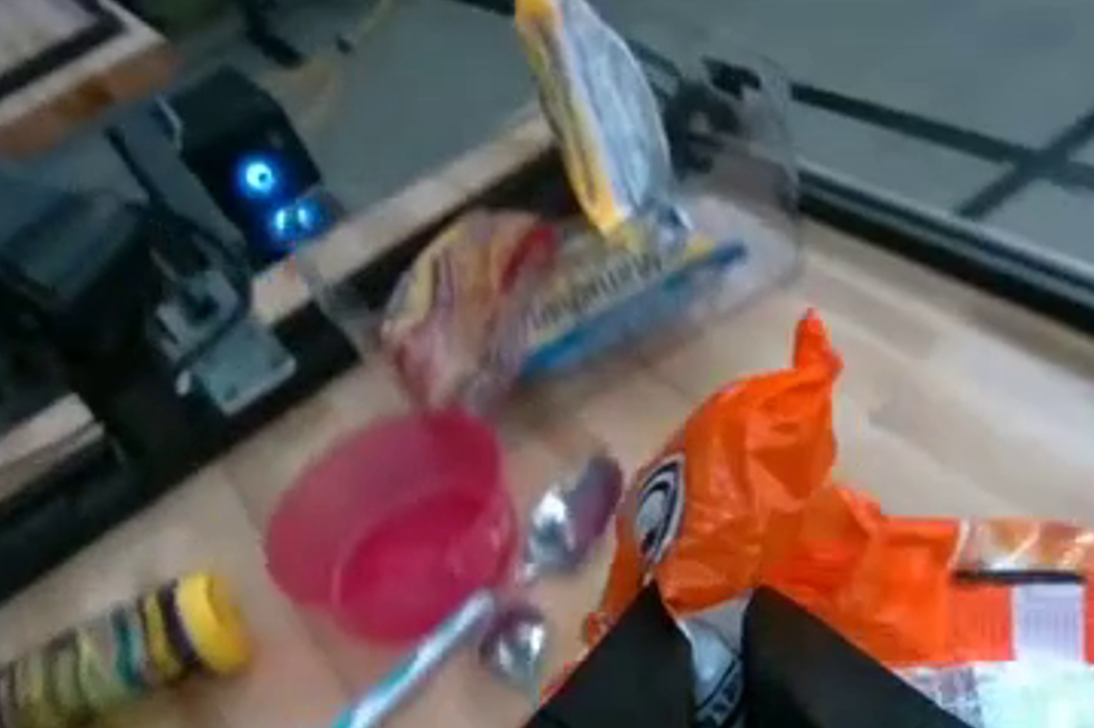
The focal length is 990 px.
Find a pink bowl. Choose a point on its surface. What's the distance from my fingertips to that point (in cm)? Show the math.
Where the fingertips would meet: pixel (734, 641), depth ≈ 10.9 cm
Pink bowl: pixel (388, 537), depth ≈ 47.8 cm
Ahead = object depth − fingertip depth = 47.8 − 10.9 = 36.9 cm
Right of the fingertips ≈ -13.1 cm
Down from the fingertips ≈ 1.3 cm
Straight-line distance = √(ahead² + right² + down²) = √(36.9² + (-13.1)² + 1.3²) = 39.2 cm
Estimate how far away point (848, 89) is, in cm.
255.1
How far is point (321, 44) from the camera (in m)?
3.817
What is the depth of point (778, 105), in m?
0.504
